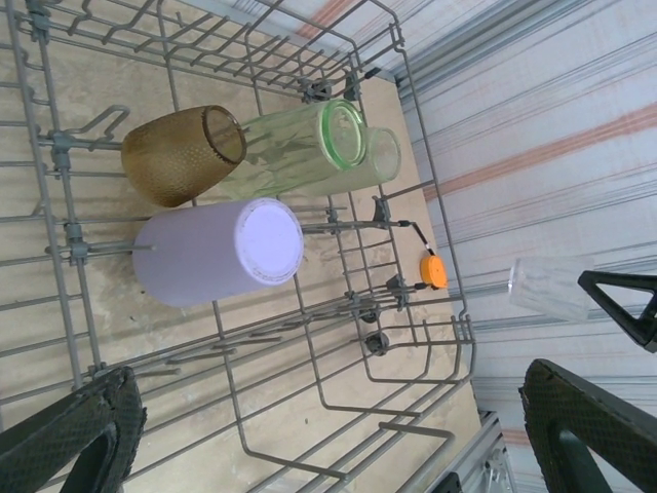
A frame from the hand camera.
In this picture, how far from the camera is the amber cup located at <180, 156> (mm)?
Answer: 302 mm.
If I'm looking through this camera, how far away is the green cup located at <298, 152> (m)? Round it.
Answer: 0.34 m.
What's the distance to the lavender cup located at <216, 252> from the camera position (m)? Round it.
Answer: 0.26 m.
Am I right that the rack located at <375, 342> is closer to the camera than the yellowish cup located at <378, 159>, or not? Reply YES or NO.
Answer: NO.
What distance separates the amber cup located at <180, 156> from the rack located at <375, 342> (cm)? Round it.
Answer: 37 cm.
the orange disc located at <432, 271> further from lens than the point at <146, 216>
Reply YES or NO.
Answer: YES.
